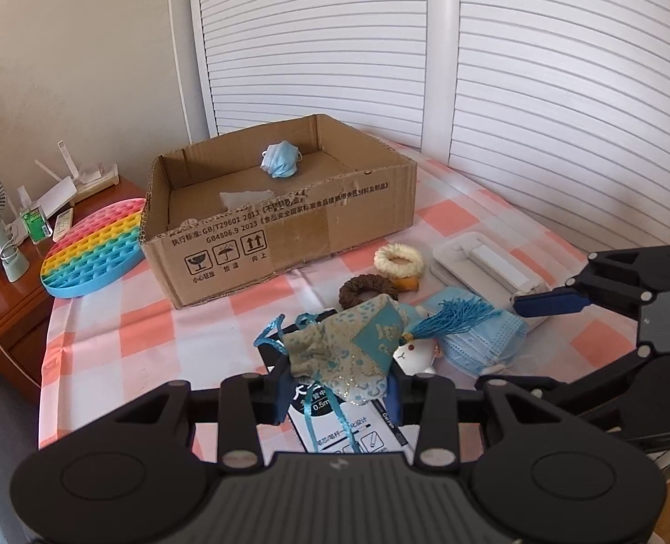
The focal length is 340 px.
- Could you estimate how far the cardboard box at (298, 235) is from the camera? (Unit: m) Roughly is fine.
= 0.29
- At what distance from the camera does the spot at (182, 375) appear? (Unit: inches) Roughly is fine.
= 9
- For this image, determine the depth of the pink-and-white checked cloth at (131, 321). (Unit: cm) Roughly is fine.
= 27
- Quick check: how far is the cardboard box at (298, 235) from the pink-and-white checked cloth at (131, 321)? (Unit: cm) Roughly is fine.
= 18
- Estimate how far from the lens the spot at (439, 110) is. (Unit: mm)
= 463
